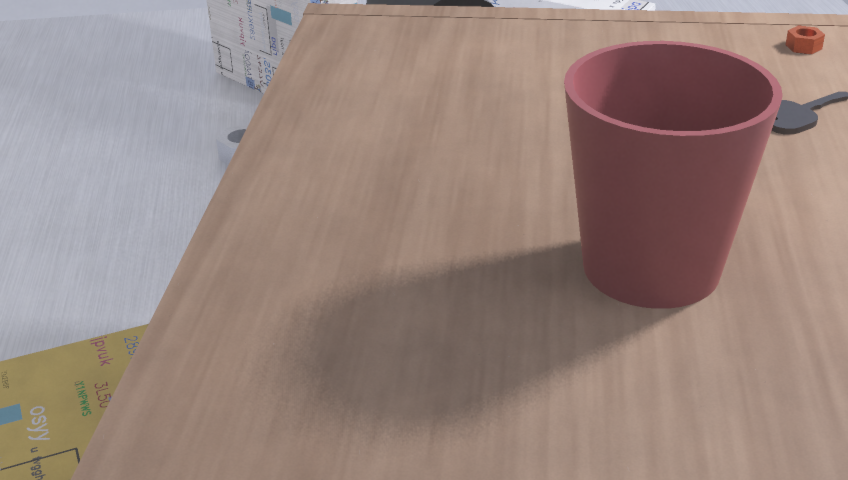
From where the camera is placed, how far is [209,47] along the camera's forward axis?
1.184m

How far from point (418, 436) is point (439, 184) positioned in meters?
0.153

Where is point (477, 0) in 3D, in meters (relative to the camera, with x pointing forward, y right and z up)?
(0.809, 0.039, 0.173)

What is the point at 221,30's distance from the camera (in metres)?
1.093

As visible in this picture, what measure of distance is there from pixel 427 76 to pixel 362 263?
16.5 cm

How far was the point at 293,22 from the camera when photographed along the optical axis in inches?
39.70

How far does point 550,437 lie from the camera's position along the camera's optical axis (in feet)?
1.145

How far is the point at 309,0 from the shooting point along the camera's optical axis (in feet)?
3.213

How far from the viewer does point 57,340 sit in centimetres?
77.9

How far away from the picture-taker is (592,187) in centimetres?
38.4

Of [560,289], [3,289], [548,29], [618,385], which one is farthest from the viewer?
[3,289]

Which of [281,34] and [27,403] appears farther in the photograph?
[281,34]

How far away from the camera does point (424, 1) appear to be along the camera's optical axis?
80.8cm

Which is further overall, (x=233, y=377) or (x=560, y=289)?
(x=560, y=289)

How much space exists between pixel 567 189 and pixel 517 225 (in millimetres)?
35

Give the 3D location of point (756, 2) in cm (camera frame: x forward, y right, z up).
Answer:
(125.4, 37.2, 26.5)
